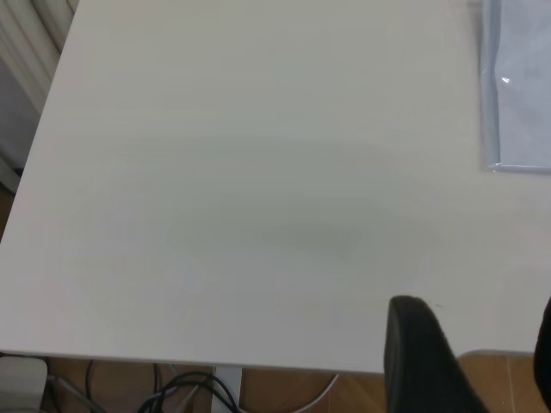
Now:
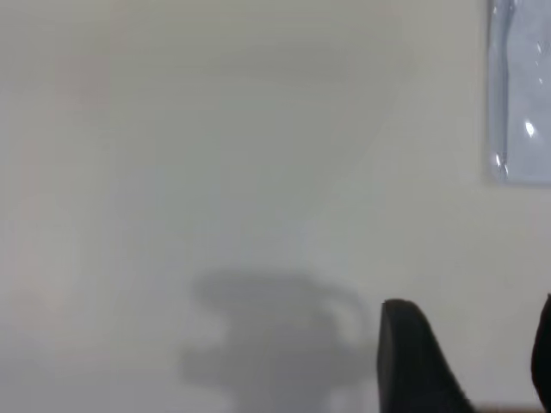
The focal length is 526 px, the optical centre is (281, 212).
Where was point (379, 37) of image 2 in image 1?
[388, 65]
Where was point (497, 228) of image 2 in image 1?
[497, 206]
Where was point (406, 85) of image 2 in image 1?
[412, 98]
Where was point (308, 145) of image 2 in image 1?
[330, 140]
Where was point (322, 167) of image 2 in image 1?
[342, 156]
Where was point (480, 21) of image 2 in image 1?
[471, 55]
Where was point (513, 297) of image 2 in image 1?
[516, 262]
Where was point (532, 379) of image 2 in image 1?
[541, 334]
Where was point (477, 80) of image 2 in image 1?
[471, 95]
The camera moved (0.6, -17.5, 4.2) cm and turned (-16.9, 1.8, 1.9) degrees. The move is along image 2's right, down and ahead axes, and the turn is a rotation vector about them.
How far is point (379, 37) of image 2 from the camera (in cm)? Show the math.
In image 1: (388, 65)
Lens distortion: small
Corrected for the turn = (388, 65) rotated by (16.9, -1.8, -1.9) degrees = (376, -126)
Parallax in y = -126 - 37 = -163 px
Pixels from centre = -126 - 212 = -338 px
Depth = (focal length * move down - pixels from centre * move ahead) / parallax = (526 * (-17.5) - (-338) * 4.2) / (-163) = (-9205 - (-1419.6)) / (-163) = -7785.4 / (-163) = 47.8 cm
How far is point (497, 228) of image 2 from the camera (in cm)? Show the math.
In image 1: (497, 206)
Lens distortion: small
Corrected for the turn = (497, 206) rotated by (16.9, -1.8, -1.9) degrees = (485, 39)
Parallax in y = 39 - 228 = -189 px
Pixels from centre = 39 - 212 = -173 px
Depth = (focal length * move down - pixels from centre * move ahead) / parallax = (526 * (-17.5) - (-173) * 4.2) / (-189) = (-9205 - (-726.6)) / (-189) = -8478.4 / (-189) = 44.9 cm
